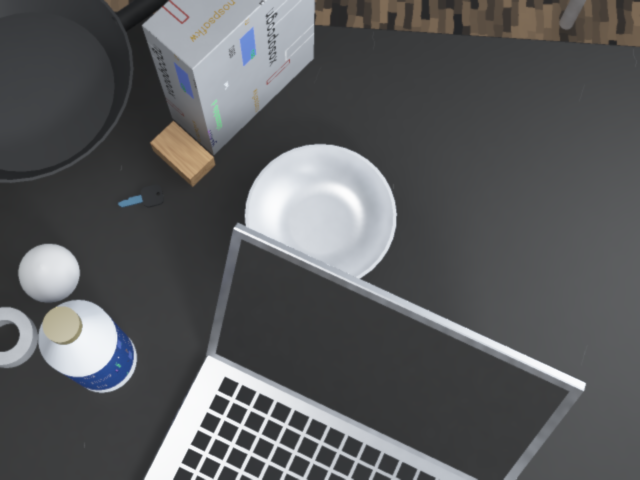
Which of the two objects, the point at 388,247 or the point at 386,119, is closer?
the point at 388,247

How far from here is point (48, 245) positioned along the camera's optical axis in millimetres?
957

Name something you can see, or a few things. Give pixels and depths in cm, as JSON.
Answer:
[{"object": "bowl", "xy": [325, 207], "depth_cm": 101.6}, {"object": "box", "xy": [227, 59], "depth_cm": 88.3}]

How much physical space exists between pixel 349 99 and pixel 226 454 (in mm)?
394

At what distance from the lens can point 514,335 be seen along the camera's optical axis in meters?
0.98

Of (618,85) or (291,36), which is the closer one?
(291,36)

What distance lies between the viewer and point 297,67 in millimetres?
1046

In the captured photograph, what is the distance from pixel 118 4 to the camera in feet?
6.61

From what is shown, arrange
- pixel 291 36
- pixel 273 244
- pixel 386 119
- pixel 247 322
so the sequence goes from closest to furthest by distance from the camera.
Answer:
1. pixel 273 244
2. pixel 247 322
3. pixel 291 36
4. pixel 386 119

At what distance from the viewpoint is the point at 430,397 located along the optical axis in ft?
2.85

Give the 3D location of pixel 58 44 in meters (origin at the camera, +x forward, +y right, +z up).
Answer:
(1.064, -0.284, 0.212)

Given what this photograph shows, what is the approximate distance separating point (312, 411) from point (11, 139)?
1.398 ft

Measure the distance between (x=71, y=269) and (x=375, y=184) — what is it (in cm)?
31.4

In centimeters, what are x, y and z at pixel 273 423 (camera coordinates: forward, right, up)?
(94.4, -4.5, -17.7)

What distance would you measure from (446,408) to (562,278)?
0.22 meters

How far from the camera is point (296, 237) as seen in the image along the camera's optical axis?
1.01m

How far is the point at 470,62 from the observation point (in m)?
1.07

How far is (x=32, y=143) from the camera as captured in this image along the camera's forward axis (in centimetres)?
103.1
